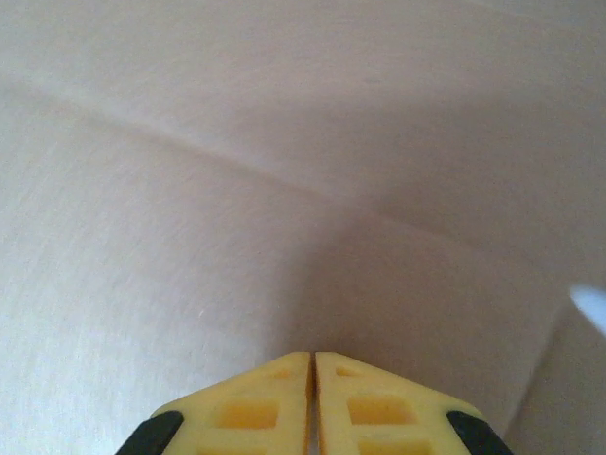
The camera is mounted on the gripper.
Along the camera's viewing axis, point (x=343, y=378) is 7.5 cm out.
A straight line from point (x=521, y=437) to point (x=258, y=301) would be 6.9 cm long.
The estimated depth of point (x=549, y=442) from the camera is 8.5 cm.
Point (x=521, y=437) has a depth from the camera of 8.7 cm.
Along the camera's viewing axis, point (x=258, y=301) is 9.6 cm out.
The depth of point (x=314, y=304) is 9.3 cm.
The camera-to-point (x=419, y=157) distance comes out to 8.9 cm.
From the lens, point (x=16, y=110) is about 10.8 cm away.
